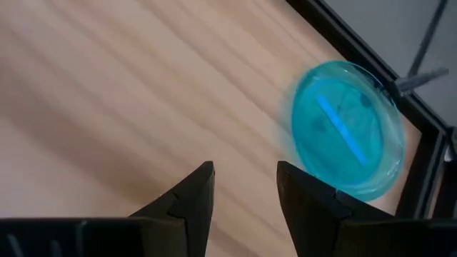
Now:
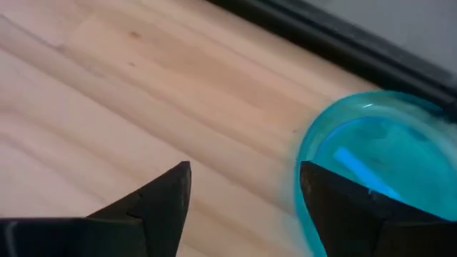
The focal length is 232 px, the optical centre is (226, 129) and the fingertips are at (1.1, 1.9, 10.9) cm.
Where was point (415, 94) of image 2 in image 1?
[369, 70]
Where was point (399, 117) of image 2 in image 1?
[357, 83]
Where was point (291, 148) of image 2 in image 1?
[291, 88]
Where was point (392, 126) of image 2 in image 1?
[352, 88]
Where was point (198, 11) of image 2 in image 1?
out of view
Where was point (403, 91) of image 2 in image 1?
[360, 65]
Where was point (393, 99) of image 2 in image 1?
[354, 69]
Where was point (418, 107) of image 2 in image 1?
[370, 80]
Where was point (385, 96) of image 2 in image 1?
[350, 65]
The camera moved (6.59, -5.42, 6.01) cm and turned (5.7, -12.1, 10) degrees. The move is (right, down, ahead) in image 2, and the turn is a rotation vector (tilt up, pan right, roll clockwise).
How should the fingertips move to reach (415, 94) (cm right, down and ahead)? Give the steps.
Match in image 1: (369, 70)
Lens distortion: small
Corrected for the turn = (369, 70) rotated by (-5.7, 12.1, -10) degrees = (429, 55)
Parallax in y = 55 − 94 = -39 px
Pixels from centre = 55 − 129 = -74 px
Depth = (focal length × move down − pixels from centre × move ahead) ÷ parallax = (232 × (-5.42) − (-74) × 6.01) ÷ (-39) = (-1257.44 − (-444.74)) ÷ (-39) = -812.7 ÷ (-39) = 20.8 cm
Right of the camera ≈ 17.2 cm
Down from the camera ≈ -3.2 cm
Offset = (right, down, depth) − fingertips = (17.2, -3.2, 20.8) − (1.1, 1.9, 10.9) = (16.1, -5.1, 9.9) cm
If I closed now, would that point be between the fingertips? no
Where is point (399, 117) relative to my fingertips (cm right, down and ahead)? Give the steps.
Match in image 1: (357, 83)
Lens distortion: small
Corrected for the turn = (357, 83) rotated by (-5.7, 12.1, -10) degrees = (417, 72)
Parallax in y = 72 − 117 = -45 px
Pixels from centre = 72 − 129 = -57 px
Depth = (focal length × move down − pixels from centre × move ahead) ÷ parallax = (232 × (-5.42) − (-57) × 6.01) ÷ (-45) = (-1257.44 − (-342.57)) ÷ (-45) = -914.87 ÷ (-45) = 20.3 cm
Right of the camera ≈ 15.3 cm
Down from the camera ≈ -1.1 cm
Offset = (right, down, depth) − fingertips = (15.3, -1.1, 20.3) − (1.1, 1.9, 10.9) = (14.2, -3.0, 9.4) cm
If I closed now, would that point be between the fingertips? no
